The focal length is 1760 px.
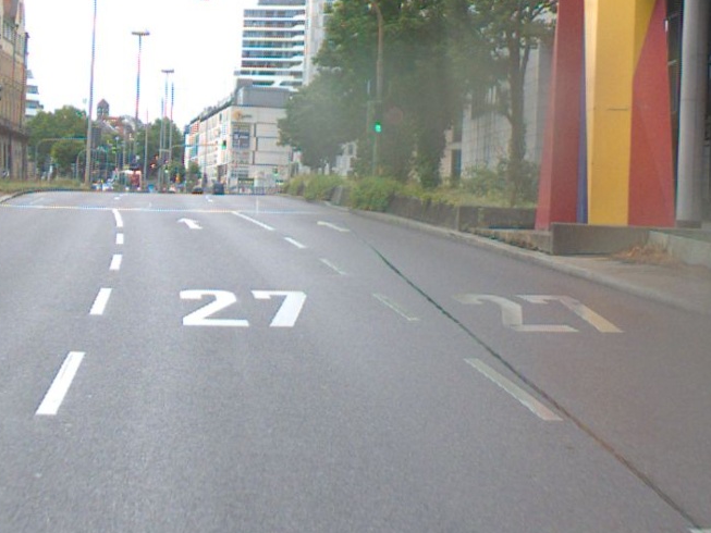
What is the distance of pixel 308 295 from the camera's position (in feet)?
61.9

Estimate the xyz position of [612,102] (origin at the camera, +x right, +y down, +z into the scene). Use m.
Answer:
(4.01, -2.44, 27.47)

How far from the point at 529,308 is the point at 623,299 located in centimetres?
192

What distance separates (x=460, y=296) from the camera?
1923 cm

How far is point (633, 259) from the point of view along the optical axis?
24647 millimetres

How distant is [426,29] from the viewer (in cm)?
5540

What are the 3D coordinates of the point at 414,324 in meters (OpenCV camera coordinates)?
(0.52, 0.50, 15.85)

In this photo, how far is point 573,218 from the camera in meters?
31.3

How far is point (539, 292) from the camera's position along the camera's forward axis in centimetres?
2008

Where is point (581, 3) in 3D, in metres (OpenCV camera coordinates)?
(4.03, -4.46, 31.21)

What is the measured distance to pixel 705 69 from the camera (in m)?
46.6

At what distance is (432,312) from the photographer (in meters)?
17.1

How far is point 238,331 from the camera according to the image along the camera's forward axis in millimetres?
14984
